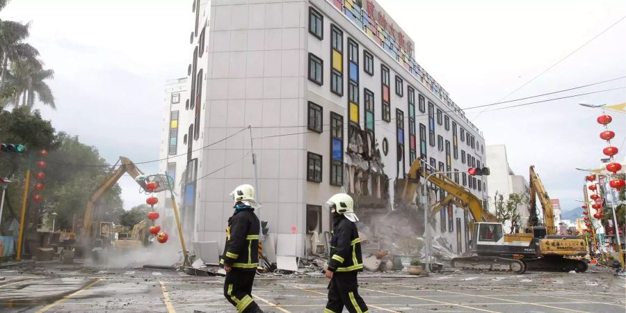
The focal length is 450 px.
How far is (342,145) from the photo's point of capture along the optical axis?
30578 millimetres

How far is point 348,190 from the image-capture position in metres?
30.7

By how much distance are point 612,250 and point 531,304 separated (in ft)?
201

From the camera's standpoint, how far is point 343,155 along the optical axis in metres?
30.6

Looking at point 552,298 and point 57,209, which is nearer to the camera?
point 552,298

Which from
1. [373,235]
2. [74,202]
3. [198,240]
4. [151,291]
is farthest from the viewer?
[74,202]

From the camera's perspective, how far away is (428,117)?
1897 inches

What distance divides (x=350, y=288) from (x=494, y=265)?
23.6 m

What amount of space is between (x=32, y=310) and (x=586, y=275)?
25.5 metres

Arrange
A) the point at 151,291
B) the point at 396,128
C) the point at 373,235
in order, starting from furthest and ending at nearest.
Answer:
the point at 396,128 → the point at 373,235 → the point at 151,291

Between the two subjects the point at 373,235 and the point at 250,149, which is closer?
the point at 250,149

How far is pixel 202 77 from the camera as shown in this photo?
95.2ft

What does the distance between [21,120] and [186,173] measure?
12.2 meters

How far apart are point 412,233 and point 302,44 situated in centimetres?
1708

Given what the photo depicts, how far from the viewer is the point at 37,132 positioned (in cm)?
3216

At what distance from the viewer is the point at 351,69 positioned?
3303cm

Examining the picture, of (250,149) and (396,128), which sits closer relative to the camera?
(250,149)

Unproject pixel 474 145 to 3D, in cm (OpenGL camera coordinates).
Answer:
(2399, 160, -6669)

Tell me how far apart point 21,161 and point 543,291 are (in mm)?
34269

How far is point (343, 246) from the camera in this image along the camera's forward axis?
6203mm

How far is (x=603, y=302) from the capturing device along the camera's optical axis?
11398 millimetres

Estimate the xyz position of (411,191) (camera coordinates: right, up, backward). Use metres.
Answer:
(7.57, -2.70, -34.56)

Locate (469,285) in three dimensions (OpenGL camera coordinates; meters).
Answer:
(5.93, -4.90, -17.08)
